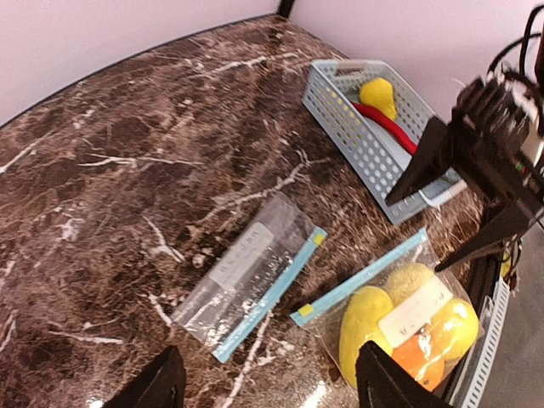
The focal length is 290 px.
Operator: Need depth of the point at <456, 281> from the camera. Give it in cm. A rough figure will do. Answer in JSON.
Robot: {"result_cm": 30}
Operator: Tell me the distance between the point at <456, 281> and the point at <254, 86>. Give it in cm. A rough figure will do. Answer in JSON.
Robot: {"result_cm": 44}
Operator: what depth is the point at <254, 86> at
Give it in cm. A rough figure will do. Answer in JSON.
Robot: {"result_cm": 49}
